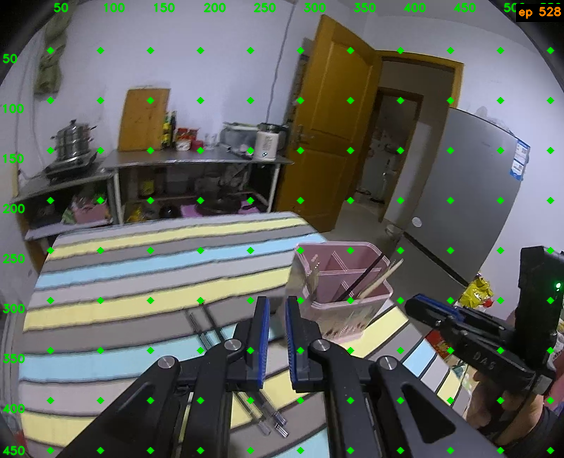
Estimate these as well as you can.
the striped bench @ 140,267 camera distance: 0.375 m.
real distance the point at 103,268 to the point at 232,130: 1.271 m.
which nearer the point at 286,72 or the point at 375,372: The point at 375,372.
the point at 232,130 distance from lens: 1.301 m.
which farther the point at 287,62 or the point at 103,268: The point at 287,62.
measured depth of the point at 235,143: 1.374 m.
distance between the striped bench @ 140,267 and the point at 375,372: 0.445 m.
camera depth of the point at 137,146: 1.097 m.
